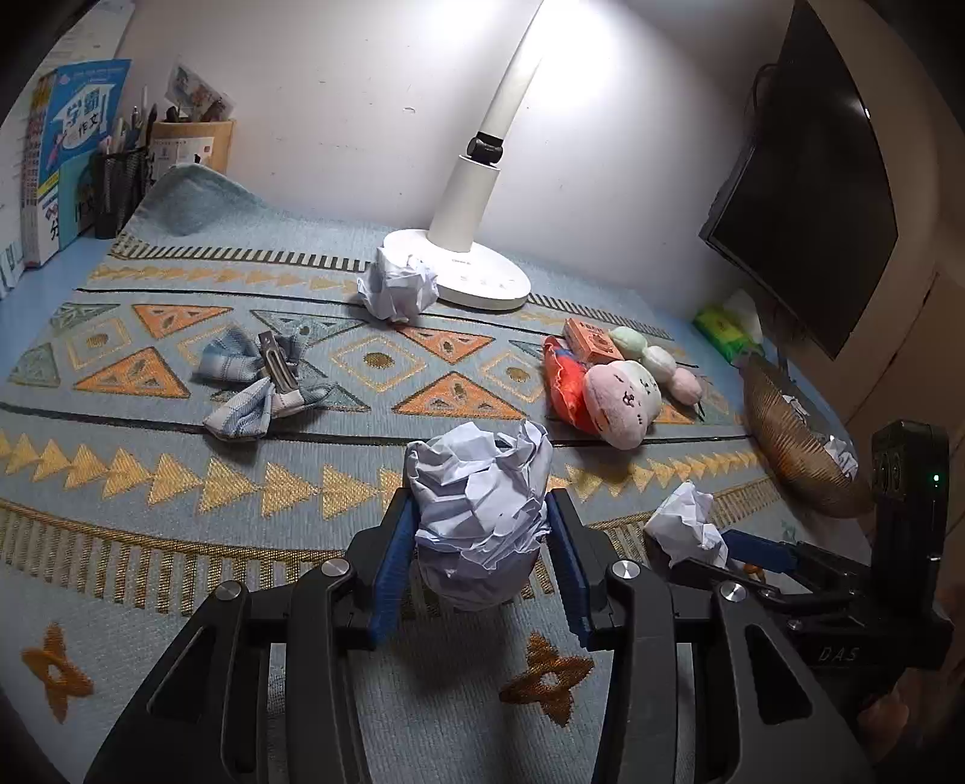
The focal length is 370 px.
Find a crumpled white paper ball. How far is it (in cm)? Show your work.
Position in the image: (474, 483)
Edge pixels: (420, 518), (546, 513)
Size in pixels = sqrt((546 - 420)**2 + (518 - 513)**2) = 126 px
Actual size ~ 3.6 cm
Distance from the camera = focal length * actual size / size in pixels = 370 * 3.6 / 126 = 10.6 cm
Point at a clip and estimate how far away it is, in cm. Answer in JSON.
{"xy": [260, 380], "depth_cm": 15.6}
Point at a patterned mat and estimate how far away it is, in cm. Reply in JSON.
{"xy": [181, 483], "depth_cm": 11.4}
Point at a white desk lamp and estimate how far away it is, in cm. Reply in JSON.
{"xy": [464, 274], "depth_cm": 32.1}
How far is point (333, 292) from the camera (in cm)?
25.6
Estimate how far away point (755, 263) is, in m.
0.428
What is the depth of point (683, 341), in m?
0.501
